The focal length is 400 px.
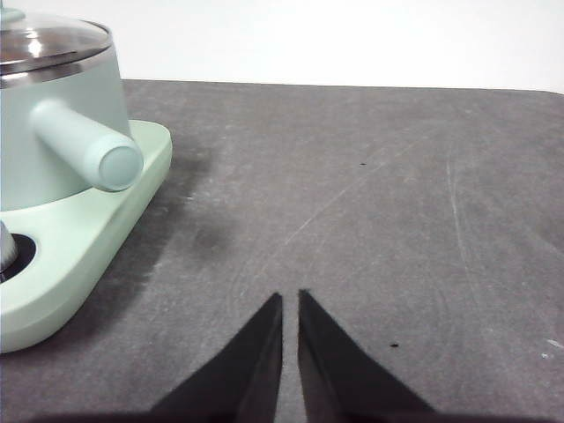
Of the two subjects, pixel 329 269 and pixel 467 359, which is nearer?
pixel 467 359

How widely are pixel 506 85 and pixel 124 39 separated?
2.133 feet

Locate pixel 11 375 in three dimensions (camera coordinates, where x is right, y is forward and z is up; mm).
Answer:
(-158, 225, -94)

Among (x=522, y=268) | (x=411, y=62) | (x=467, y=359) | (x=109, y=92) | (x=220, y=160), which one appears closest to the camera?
(x=467, y=359)

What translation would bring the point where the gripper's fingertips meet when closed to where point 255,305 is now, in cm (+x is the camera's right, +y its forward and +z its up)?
(-2.4, 15.1, -3.6)

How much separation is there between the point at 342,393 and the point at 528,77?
30.13 inches

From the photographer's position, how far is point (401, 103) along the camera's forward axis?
622 mm

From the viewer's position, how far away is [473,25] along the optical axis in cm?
63.5

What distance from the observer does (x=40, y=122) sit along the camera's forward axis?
0.24m

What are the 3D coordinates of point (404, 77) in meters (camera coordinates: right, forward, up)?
(0.197, 0.683, 0.227)

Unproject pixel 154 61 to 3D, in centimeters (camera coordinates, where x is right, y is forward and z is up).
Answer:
(-23.1, 68.5, 25.6)

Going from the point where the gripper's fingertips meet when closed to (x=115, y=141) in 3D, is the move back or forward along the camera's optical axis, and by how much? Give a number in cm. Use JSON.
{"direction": "forward", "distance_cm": 8.0}

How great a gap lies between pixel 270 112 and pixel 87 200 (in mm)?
351

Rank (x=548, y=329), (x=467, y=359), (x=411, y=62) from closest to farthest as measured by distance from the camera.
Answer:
(x=467, y=359), (x=548, y=329), (x=411, y=62)

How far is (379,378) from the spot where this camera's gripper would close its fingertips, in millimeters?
51

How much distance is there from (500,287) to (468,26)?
507 mm

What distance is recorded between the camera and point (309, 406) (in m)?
0.10

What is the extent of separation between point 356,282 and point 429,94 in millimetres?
480

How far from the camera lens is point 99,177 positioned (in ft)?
0.67

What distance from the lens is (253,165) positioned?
1.449ft

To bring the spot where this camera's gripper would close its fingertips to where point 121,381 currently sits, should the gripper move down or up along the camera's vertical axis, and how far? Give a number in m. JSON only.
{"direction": "down", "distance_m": 0.067}

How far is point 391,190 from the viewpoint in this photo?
1.320ft

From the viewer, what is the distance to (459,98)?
649mm

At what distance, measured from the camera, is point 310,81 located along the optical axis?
2.272ft

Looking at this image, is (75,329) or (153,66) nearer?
(75,329)

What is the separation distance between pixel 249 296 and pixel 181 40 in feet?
1.77
